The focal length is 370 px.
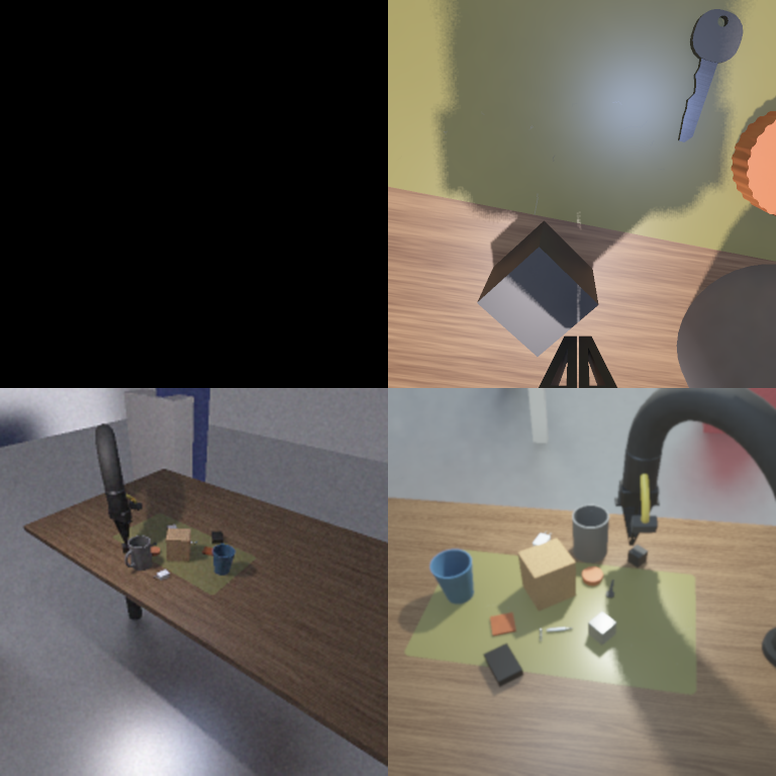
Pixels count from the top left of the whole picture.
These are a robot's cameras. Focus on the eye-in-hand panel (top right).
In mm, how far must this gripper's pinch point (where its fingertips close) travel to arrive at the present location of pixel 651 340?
59

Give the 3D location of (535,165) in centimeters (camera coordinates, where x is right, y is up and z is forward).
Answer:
(-1.9, 1.2, 15.4)

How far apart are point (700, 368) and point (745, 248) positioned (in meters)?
0.055

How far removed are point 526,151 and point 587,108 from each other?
1.19 inches

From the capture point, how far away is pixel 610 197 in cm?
15.8

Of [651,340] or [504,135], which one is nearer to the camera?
[504,135]

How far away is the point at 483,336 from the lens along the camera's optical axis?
17.1cm

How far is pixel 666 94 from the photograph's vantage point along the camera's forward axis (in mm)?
150

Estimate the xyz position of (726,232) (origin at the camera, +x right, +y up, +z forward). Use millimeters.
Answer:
(64, -17, 164)

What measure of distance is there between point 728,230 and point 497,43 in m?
0.124

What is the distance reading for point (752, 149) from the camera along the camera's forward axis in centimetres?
14.2

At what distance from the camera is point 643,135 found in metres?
0.153

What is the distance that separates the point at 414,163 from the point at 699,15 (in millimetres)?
127

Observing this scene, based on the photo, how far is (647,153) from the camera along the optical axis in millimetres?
155

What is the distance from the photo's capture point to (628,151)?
0.507 ft

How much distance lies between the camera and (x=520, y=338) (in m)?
0.137

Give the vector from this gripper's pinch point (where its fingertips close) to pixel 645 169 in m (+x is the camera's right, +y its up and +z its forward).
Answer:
(0.028, 0.062, 0.026)

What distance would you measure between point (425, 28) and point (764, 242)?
0.165 m

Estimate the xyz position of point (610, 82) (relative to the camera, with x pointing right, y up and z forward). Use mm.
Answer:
(11, 44, 148)

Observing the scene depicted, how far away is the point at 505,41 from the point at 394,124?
0.181ft

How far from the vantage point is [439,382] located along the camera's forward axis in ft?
0.575

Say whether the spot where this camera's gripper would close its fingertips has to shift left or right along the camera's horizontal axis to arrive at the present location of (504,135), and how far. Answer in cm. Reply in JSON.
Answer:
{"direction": "left", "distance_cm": 3.0}
